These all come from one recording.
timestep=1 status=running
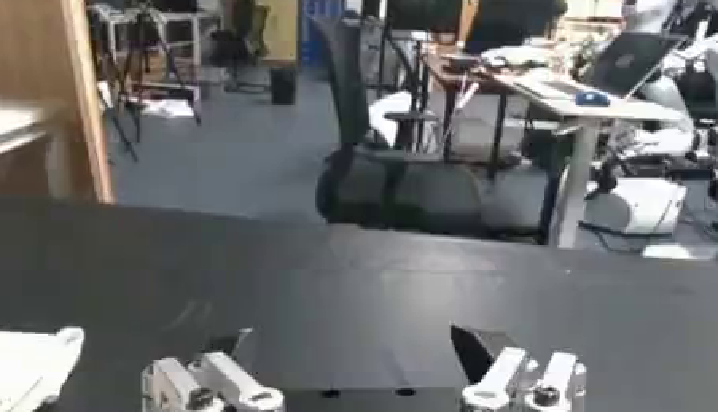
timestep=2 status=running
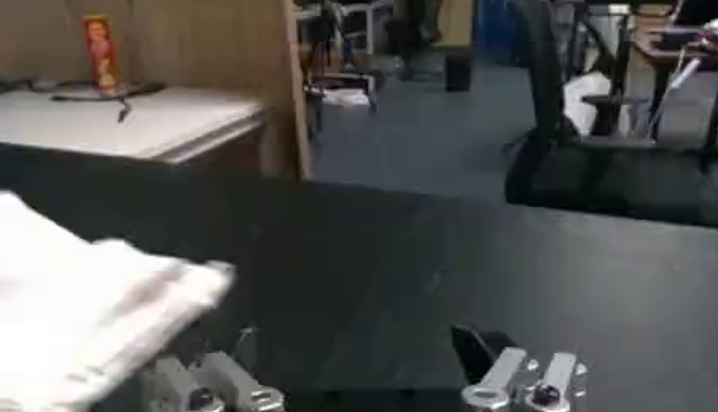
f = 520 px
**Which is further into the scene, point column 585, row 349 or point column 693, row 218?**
point column 693, row 218

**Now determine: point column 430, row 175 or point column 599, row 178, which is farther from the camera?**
point column 430, row 175

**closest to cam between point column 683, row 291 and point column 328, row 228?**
point column 683, row 291

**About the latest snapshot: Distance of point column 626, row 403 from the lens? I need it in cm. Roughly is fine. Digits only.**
35

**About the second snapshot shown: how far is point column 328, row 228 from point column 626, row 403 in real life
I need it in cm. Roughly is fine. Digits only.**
35

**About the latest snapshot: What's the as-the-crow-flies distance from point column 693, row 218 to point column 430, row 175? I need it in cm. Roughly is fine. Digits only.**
176

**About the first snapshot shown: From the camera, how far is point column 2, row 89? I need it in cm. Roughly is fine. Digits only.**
141

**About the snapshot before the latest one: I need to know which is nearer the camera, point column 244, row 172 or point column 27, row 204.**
point column 27, row 204

